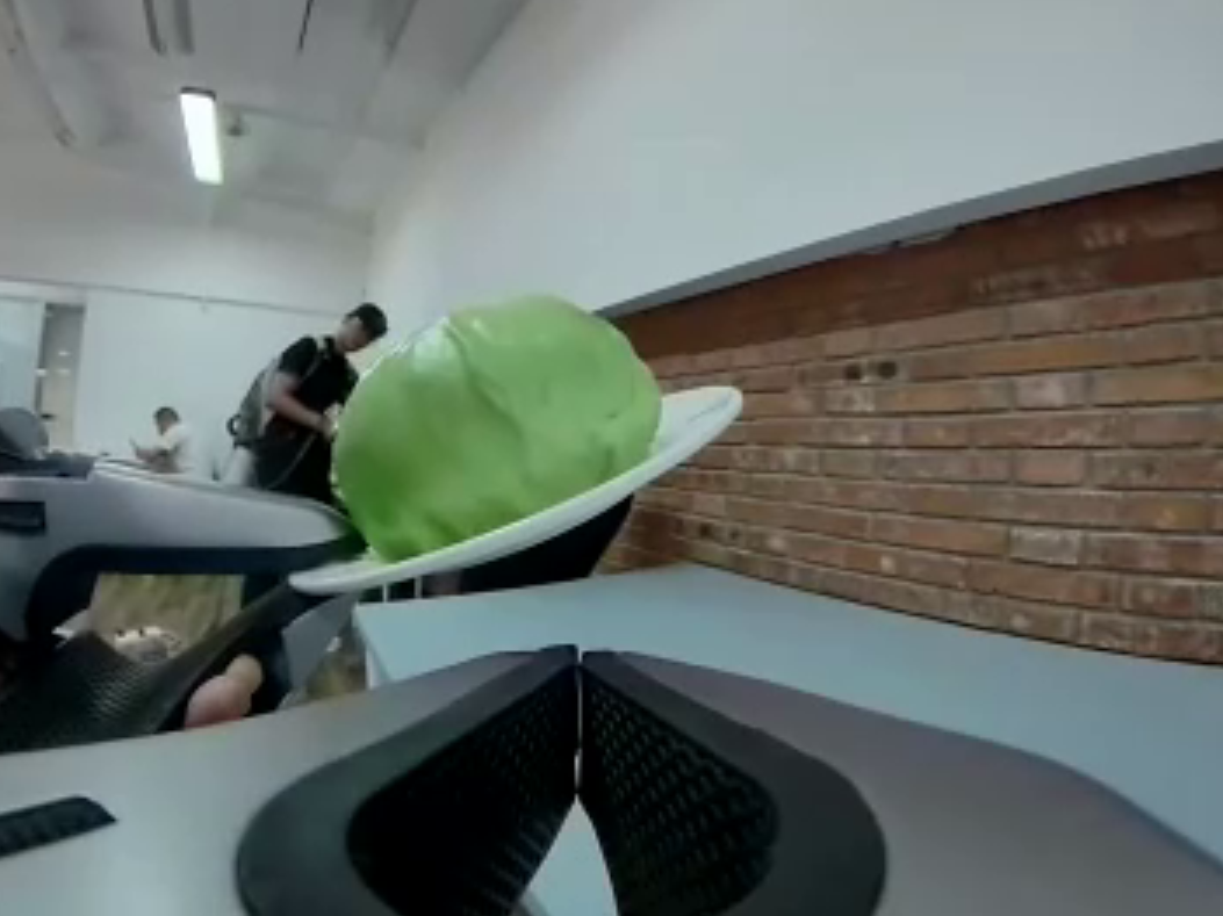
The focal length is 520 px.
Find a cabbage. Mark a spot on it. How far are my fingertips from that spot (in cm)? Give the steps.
Where the fingertips would meet: at (548, 636), depth ≈ 10.7 cm
Cabbage: at (489, 419), depth ≈ 12.0 cm
Ahead = object depth − fingertip depth = 12.0 − 10.7 = 1.3 cm
Right of the fingertips ≈ -1.4 cm
Down from the fingertips ≈ -4.6 cm
Straight-line distance = √(ahead² + right² + down²) = √(1.3² + (-1.4)² + (-4.6)²) = 5.0 cm
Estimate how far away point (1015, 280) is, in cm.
68.0
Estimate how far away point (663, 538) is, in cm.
133.0
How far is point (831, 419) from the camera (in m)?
0.960
